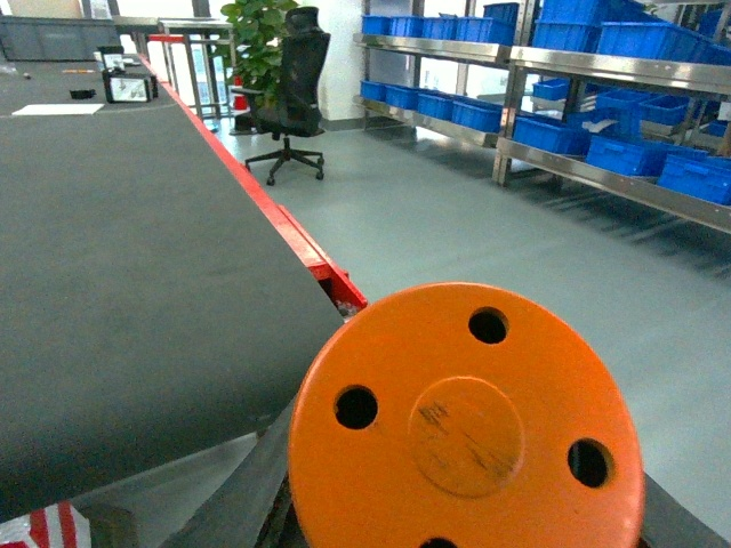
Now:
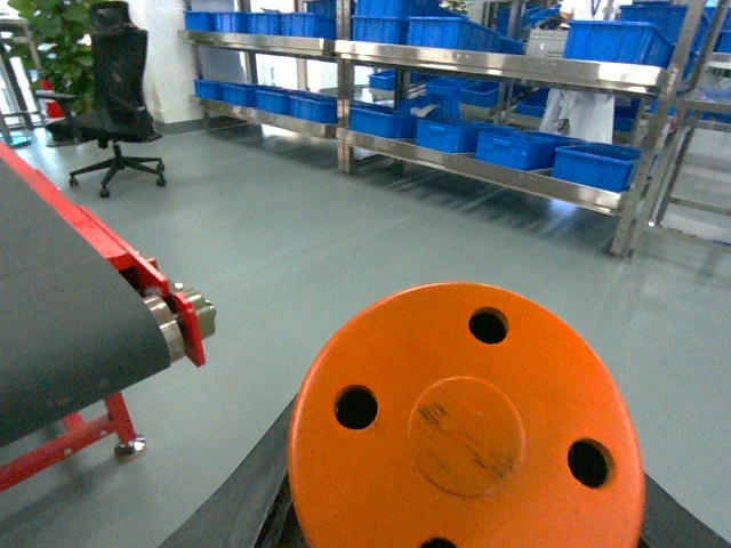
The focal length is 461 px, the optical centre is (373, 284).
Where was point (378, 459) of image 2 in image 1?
moved
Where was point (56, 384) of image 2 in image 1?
[261, 398]
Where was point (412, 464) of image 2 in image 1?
moved
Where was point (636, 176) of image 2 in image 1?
out of view
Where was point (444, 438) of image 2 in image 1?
moved
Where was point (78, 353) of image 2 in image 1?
[283, 369]
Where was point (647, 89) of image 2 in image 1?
out of view
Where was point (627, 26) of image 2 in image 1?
out of view
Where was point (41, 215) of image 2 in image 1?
[247, 211]
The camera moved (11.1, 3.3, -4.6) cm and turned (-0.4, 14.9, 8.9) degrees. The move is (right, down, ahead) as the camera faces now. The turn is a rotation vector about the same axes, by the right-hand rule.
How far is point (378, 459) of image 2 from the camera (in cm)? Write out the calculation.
Match in image 1: it moved, so can't triangulate
Depth by eye ≈ 7.2 cm
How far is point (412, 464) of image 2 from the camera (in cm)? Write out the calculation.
Match in image 1: it moved, so can't triangulate
Depth by eye ≈ 7.2 cm
